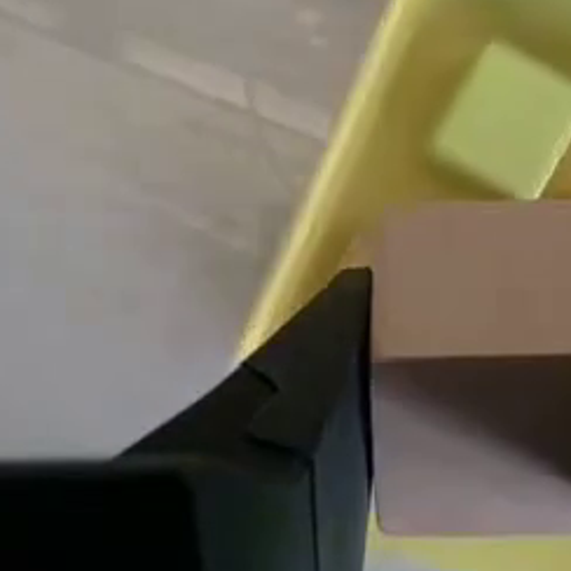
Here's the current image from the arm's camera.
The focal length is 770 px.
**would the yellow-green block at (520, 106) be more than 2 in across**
No.

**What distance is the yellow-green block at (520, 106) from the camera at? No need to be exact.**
About 7 in.

